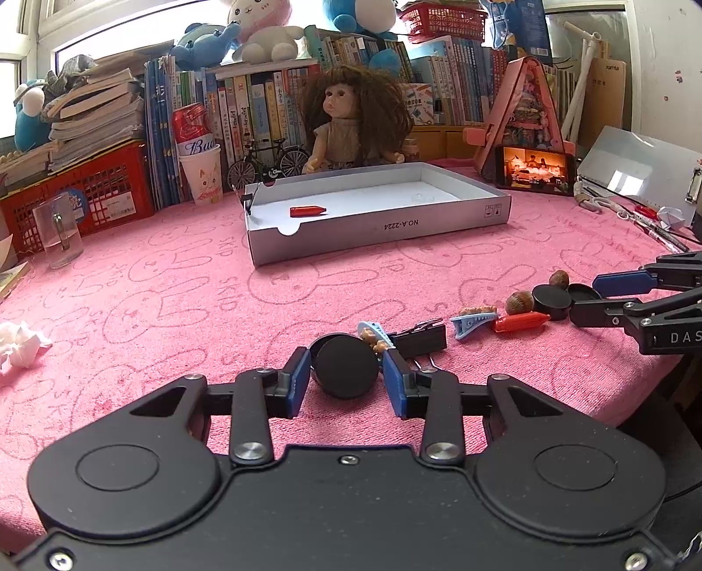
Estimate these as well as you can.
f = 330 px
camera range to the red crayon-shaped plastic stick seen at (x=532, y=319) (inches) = 7.7
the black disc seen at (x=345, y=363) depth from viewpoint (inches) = 6.5
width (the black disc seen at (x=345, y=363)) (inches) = 1.3
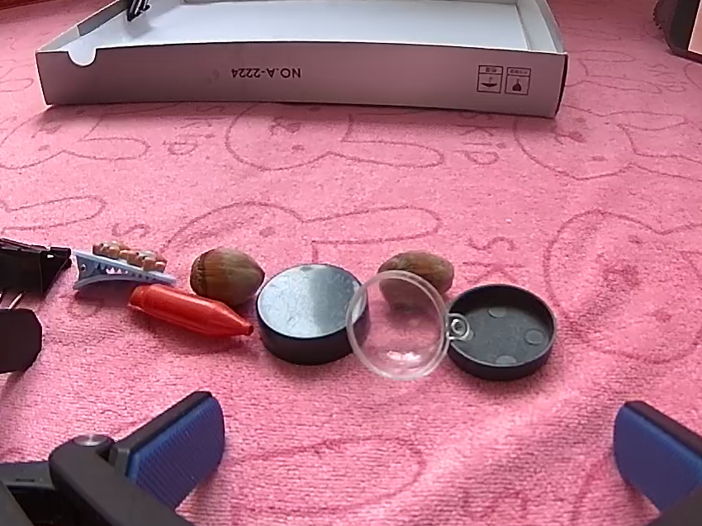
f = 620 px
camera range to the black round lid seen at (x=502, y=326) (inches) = 7.2
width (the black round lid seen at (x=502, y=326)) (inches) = 1.2
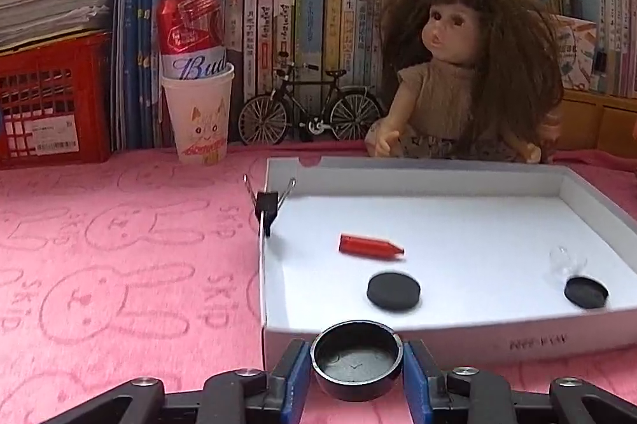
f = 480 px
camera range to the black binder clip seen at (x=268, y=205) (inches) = 12.9
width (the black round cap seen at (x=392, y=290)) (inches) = 1.3
